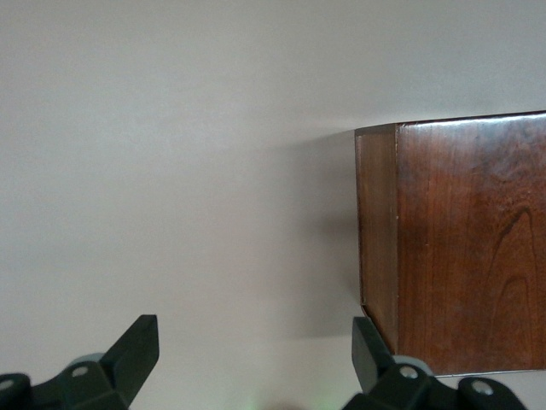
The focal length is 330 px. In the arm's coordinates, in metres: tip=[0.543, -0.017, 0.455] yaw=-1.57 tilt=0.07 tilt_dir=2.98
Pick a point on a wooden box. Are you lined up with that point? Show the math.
Wooden box: pixel (452, 190)
Going straight down, the gripper lands at: (273, 201)
Gap right in the picture ≈ 0.223 m
Gap up in the picture ≈ 0.042 m
Picture right, in the arm's axes = (cos(yaw), sin(yaw)) = (cos(-1.57), sin(-1.57)) = (0.001, -1.000)
Picture up, in the arm's axes = (-sin(yaw), cos(yaw)) = (1.000, 0.001)
Move = gap right × picture right + gap up × picture up = 0.223 × (0.001, -1.000) + 0.042 × (1.000, 0.001) = (0.042, -0.223) m
Goal = tip + move = (0.543, -0.017) + (0.042, -0.223) = (0.585, -0.240) m
Distance to move = √(0.042² + (-0.223)²) = 0.227 m
Lined up (within 0.02 m)? 0.227 ≥ 0.02, so no
